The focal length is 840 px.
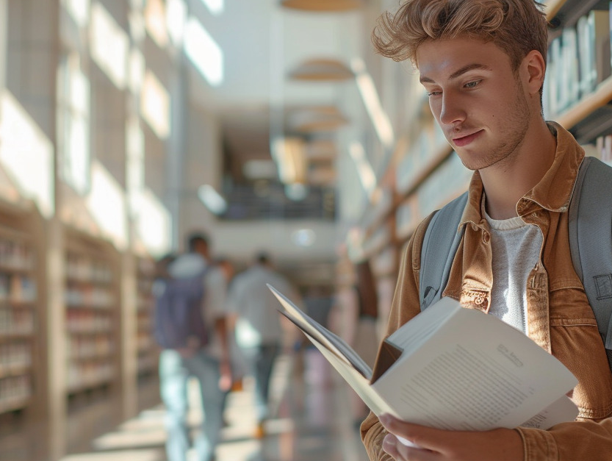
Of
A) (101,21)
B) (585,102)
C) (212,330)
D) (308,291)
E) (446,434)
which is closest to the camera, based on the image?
(446,434)

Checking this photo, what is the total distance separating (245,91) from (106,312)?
12.3m

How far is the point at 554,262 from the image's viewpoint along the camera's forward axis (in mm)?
1237

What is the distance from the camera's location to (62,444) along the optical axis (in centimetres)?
752

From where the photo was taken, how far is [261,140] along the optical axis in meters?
32.3

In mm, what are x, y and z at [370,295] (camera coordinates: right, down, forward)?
(606, 606, 7851)

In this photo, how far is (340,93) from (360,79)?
31.3ft

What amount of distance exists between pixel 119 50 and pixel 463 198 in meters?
14.7

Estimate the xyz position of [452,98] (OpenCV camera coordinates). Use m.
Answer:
(0.22, -0.20, 1.27)

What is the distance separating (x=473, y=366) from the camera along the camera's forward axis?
3.35ft

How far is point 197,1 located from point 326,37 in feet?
13.0

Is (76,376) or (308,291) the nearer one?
(76,376)

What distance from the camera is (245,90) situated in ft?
81.9

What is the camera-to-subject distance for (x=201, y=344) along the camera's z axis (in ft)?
20.8

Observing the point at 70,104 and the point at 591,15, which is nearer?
the point at 591,15

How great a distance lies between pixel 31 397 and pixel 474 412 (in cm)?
946

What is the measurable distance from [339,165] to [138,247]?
16091 millimetres

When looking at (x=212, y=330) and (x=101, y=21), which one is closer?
(x=212, y=330)

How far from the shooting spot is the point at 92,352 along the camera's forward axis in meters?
12.7

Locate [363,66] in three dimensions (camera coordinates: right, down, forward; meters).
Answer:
(1.17, -3.34, 17.10)

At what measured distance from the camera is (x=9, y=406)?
910 centimetres

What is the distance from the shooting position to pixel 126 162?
49.7 ft

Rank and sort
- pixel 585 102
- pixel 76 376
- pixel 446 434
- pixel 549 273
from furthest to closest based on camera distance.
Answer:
1. pixel 76 376
2. pixel 585 102
3. pixel 549 273
4. pixel 446 434
